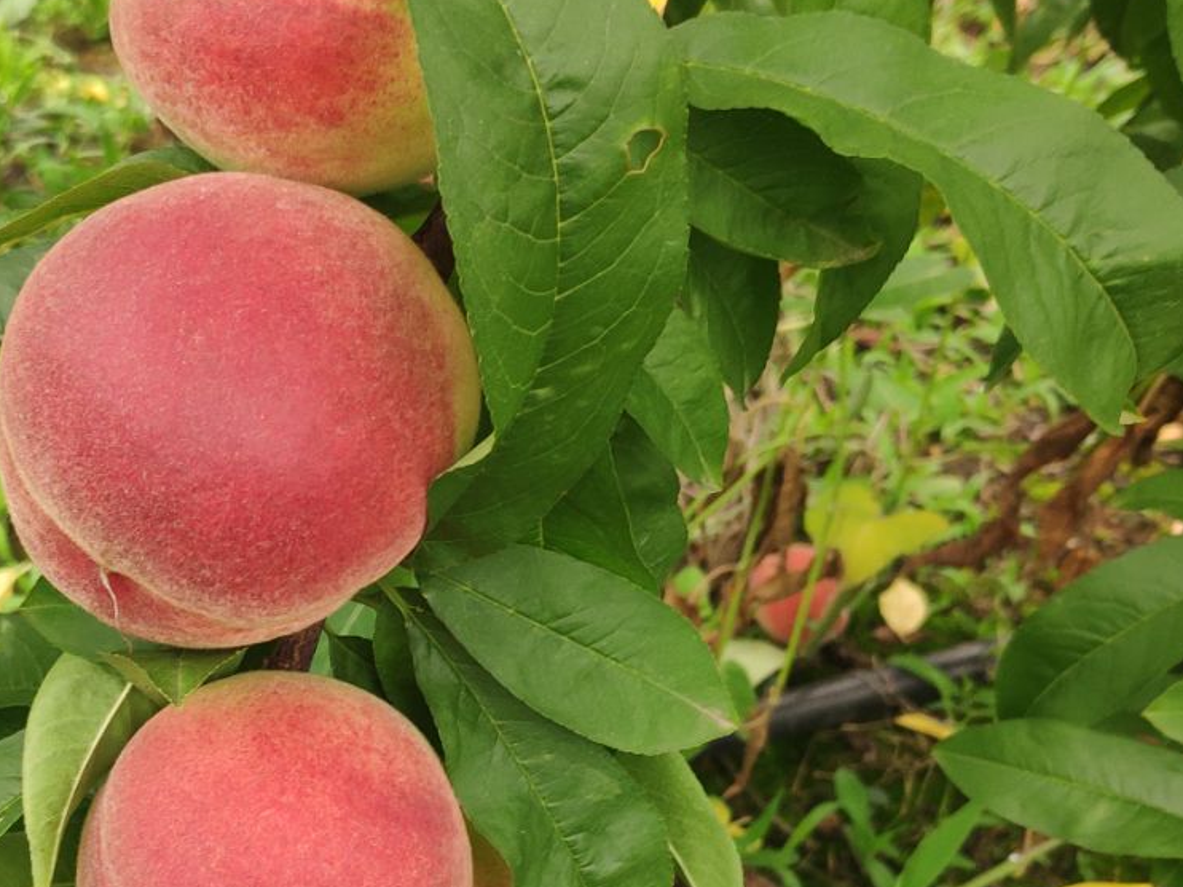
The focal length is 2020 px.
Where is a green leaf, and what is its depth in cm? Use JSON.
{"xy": [541, 177], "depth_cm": 27.1}
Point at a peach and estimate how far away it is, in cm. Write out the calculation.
Location: (230, 409)
Edges: (26, 546), (428, 265)
Span in the image = sqrt((428 - 26)^2 + (546 - 265)^2) = 490 px
Real span ≈ 7.1 cm
Distance = focal length * real span / span in the image = 2020 * 7.1 / 490 = 29.3 cm
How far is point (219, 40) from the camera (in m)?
0.301
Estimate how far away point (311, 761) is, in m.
0.319
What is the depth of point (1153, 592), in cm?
45.9
